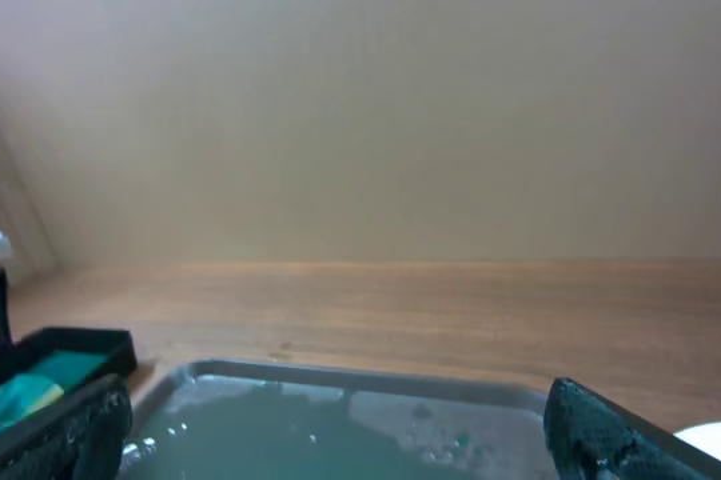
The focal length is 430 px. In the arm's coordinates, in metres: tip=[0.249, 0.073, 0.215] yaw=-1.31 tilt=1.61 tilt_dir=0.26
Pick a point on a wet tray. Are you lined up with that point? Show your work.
Wet tray: at (239, 420)
Spot straight below the gripper: below the picture
Offset right in the picture ≈ -0.140 m
Offset up in the picture ≈ 0.241 m
Picture right, in the arm's axes = (cos(yaw), sin(yaw)) = (cos(-1.31), sin(-1.31)) = (0.258, -0.966)
Picture up, in the arm's axes = (-sin(yaw), cos(yaw)) = (0.966, 0.258)
Move = offset right × picture right + offset up × picture up = -0.140 × (0.258, -0.966) + 0.241 × (0.966, 0.258) = (0.197, 0.197) m
Target = tip + move = (0.249, 0.073) + (0.197, 0.197) = (0.446, 0.270) m
Length of the move = √(0.197² + 0.197²) = 0.279 m
Lined up (within 0.02 m)? 0.279 ≥ 0.02, so no
